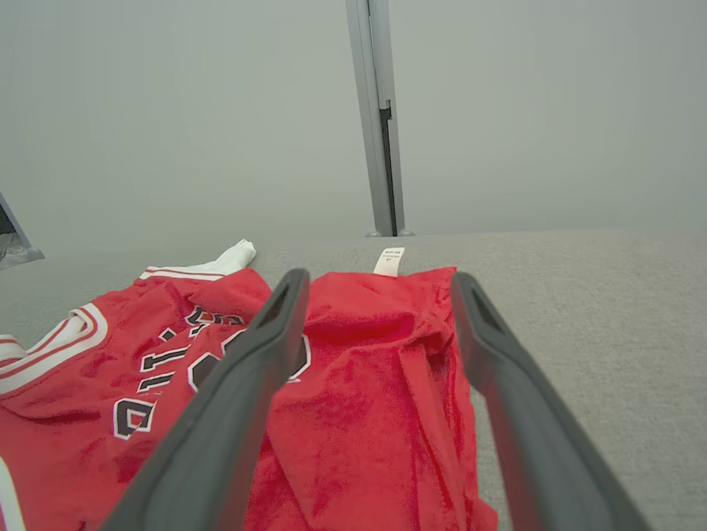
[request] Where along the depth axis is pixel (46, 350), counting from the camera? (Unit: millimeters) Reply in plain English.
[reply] 275 mm, roughly.
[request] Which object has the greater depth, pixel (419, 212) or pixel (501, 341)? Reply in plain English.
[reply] Pixel (419, 212), by depth.
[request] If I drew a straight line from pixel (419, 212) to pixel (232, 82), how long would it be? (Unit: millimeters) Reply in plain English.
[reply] About 433 mm, straight-line.
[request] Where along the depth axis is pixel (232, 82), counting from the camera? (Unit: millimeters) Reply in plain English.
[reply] Approximately 684 mm.
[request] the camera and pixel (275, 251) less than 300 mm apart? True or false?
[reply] False
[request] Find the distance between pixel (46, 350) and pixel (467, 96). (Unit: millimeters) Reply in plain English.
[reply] I get 646 mm.
